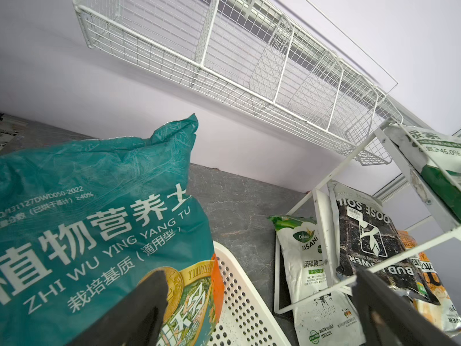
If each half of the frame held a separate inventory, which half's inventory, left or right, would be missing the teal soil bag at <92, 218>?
right
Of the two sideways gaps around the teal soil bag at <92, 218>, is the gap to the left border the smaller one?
yes
